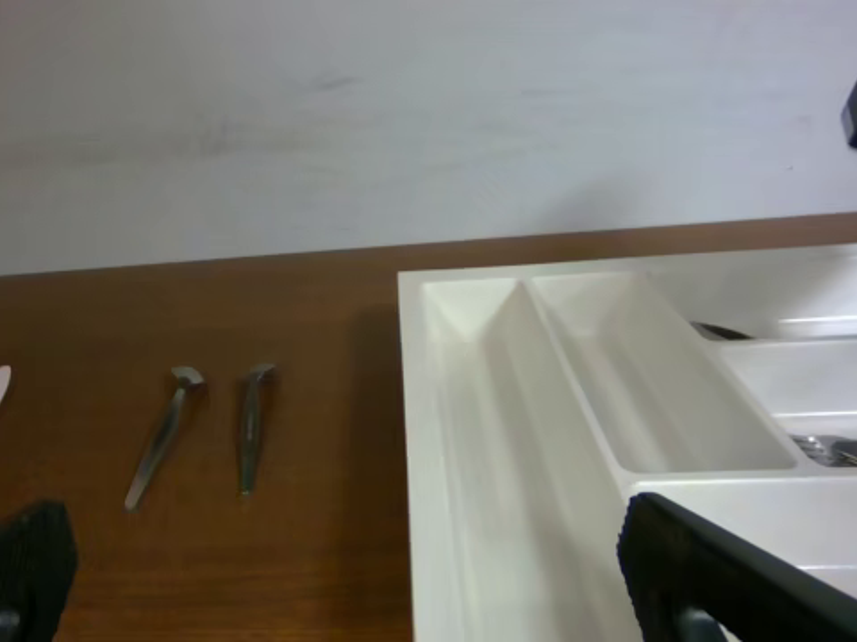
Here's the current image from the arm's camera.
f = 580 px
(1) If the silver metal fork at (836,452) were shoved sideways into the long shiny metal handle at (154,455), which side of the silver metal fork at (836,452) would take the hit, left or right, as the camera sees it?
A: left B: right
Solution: A
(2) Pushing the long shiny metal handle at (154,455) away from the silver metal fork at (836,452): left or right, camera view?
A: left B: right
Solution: A
